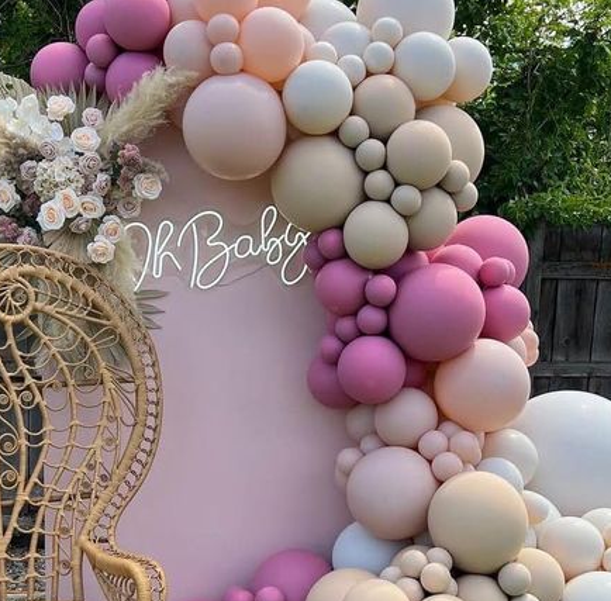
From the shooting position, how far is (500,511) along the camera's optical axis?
2.33 metres

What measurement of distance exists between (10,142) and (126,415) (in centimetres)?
87

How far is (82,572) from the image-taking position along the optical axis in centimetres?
264

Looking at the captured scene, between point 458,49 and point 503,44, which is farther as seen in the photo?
point 503,44

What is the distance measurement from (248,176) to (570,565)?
142 cm

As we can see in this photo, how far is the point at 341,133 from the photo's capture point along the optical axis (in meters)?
2.55

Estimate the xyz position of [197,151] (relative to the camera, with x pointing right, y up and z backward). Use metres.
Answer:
(-0.30, 0.41, -2.54)

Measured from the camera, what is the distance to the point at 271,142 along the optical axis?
251 centimetres

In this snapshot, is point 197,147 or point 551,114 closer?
point 197,147

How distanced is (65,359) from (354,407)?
2.82 feet

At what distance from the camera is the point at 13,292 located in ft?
8.39

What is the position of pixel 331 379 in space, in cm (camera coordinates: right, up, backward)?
(8, -23, -263)

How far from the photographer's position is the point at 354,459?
2648 mm

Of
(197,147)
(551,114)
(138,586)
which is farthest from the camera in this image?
(551,114)

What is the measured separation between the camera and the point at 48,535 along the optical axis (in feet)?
8.32

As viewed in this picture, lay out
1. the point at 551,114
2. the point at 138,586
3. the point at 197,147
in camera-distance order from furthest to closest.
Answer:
the point at 551,114 > the point at 197,147 > the point at 138,586

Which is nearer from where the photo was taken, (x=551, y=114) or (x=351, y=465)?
(x=351, y=465)

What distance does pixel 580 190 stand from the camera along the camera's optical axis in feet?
15.4

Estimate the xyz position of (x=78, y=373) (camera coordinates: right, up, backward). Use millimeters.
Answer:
(-650, -210, -2591)

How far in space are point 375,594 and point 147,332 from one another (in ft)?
3.07

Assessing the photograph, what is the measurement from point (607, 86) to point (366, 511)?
2.88 m

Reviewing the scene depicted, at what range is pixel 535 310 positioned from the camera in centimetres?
465

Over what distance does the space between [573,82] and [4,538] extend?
3.39 meters
